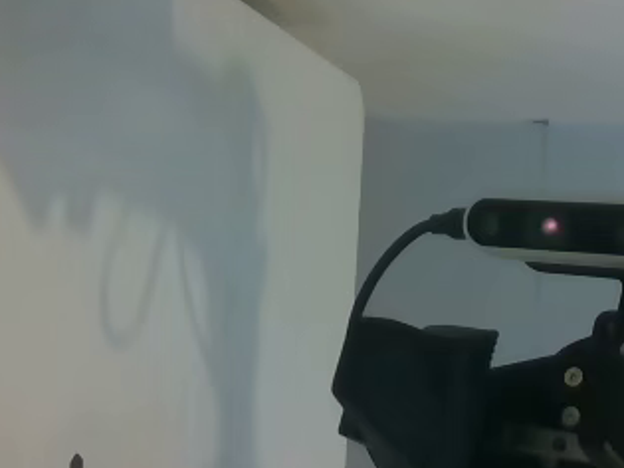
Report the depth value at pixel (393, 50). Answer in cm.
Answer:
72.9 cm
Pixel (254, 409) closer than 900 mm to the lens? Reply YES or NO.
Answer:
YES
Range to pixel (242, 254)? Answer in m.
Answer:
0.596 m
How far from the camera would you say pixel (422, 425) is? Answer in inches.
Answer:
11.7 in
